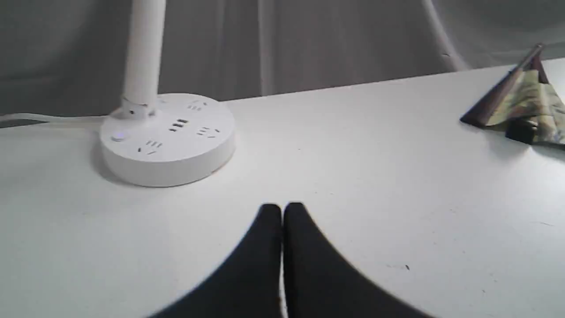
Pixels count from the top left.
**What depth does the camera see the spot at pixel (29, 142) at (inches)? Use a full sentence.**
The range from the camera to the spot at pixel (29, 142) is 18.4 in.

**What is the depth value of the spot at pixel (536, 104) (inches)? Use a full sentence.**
The camera is separated from the spot at pixel (536, 104) by 21.3 in.

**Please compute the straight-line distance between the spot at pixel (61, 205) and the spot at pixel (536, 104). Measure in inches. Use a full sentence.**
The estimated distance from the spot at pixel (536, 104) to the spot at pixel (61, 205) is 23.2 in.

